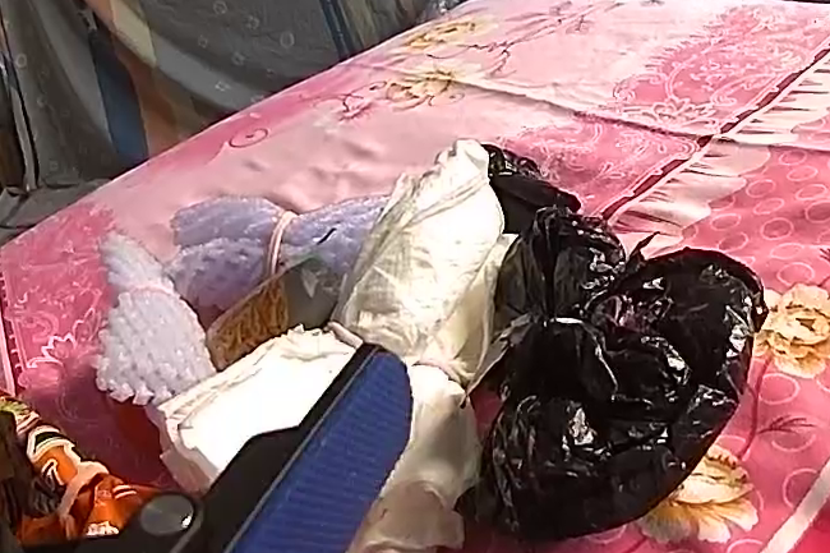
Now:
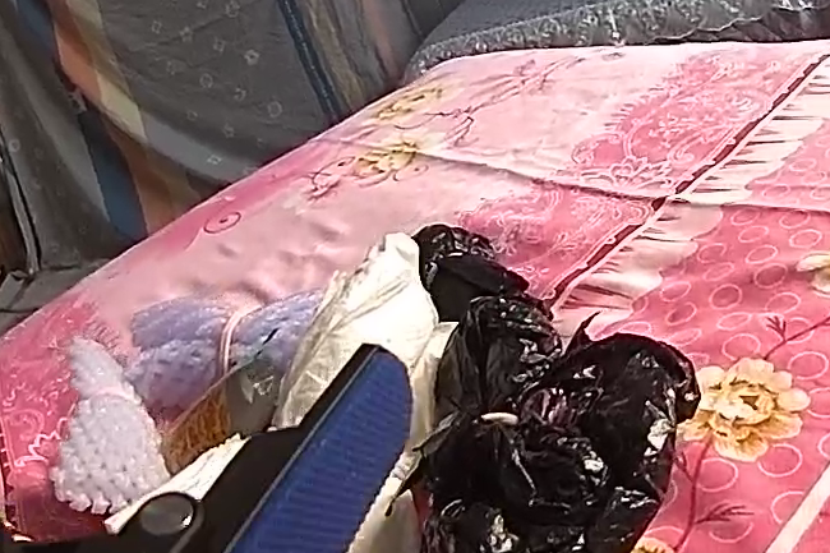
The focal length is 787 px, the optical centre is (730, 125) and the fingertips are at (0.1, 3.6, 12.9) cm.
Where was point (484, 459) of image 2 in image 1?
[564, 356]
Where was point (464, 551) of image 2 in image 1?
[544, 442]
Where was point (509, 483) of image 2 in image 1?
[590, 379]
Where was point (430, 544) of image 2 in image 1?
[507, 437]
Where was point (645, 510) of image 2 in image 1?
[725, 409]
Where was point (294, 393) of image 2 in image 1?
[358, 289]
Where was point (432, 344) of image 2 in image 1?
[494, 252]
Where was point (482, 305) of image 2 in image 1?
[551, 214]
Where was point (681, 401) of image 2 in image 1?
[754, 312]
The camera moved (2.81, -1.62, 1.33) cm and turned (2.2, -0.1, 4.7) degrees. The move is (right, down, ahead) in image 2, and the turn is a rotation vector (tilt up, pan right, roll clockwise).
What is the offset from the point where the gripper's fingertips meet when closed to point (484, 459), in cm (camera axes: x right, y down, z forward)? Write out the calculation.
In image 1: (564, 356)
Lens distortion: too large to triangulate
Estimated depth ≈ 20.1 cm
Right of the camera ≈ -7.0 cm
Down from the camera ≈ 9.5 cm
From the fingertips = (right, down, depth) − fingertips = (-7.0, 9.5, 20.1) − (0.1, 3.6, 12.9) = (-7.1, 5.9, 7.2) cm
Between the fingers? no
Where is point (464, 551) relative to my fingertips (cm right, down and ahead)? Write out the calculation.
In image 1: (544, 442)
Lens distortion: too large to triangulate
Estimated depth ≈ 17.3 cm
Right of the camera ≈ -6.9 cm
Down from the camera ≈ 11.0 cm
From the fingertips = (right, down, depth) − fingertips = (-6.9, 11.0, 17.3) − (0.1, 3.6, 12.9) = (-7.0, 7.4, 4.4) cm
Between the fingers? no
